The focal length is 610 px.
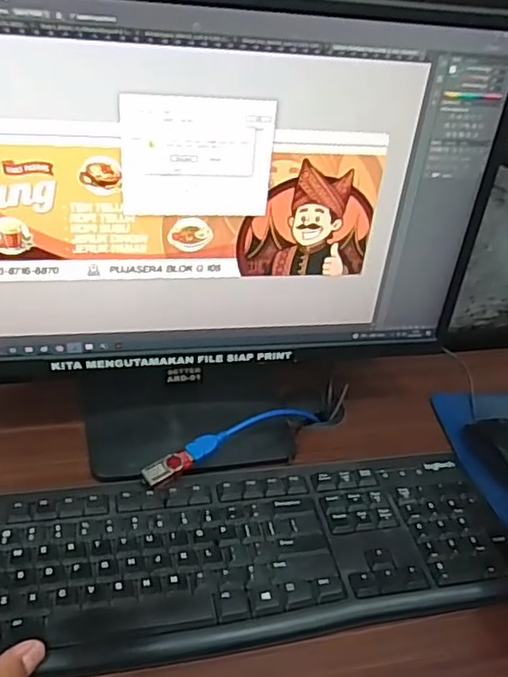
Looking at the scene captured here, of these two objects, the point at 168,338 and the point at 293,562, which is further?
the point at 168,338

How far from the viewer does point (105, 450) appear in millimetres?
549

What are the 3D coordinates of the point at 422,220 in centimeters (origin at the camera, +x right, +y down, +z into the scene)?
(14.4, -10.0, 53.2)

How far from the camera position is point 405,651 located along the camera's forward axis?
403mm

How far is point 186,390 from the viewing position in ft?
1.995

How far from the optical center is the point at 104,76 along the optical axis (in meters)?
0.419

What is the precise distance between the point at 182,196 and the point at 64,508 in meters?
0.259

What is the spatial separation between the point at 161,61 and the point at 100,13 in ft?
0.151

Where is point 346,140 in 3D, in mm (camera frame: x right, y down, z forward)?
(71, -150, 477)

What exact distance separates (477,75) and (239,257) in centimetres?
22.5

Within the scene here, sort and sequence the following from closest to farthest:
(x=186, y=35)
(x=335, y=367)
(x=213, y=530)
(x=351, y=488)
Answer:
(x=186, y=35) < (x=213, y=530) < (x=351, y=488) < (x=335, y=367)

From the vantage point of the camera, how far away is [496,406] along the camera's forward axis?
0.644 meters

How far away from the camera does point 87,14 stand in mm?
398

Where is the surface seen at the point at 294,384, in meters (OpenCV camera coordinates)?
(0.044, 0.051, 0.664)

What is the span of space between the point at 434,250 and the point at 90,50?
0.323 m

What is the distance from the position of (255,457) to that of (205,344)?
114 millimetres

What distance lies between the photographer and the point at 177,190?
1.538ft

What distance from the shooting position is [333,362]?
2.160ft

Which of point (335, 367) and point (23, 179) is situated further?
point (335, 367)

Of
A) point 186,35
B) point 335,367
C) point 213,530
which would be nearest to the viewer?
point 186,35

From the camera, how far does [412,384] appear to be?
0.677m

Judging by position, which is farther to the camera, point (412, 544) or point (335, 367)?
point (335, 367)

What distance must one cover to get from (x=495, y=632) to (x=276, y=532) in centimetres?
17.3
